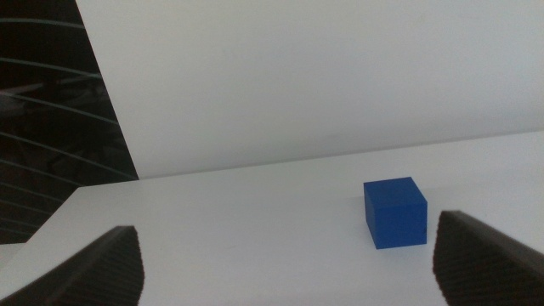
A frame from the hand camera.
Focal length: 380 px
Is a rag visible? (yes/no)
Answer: no
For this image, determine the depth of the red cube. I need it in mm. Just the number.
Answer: not visible
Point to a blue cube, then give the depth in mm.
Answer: (395, 213), 371 mm
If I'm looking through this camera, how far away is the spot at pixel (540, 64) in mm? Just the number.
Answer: 576
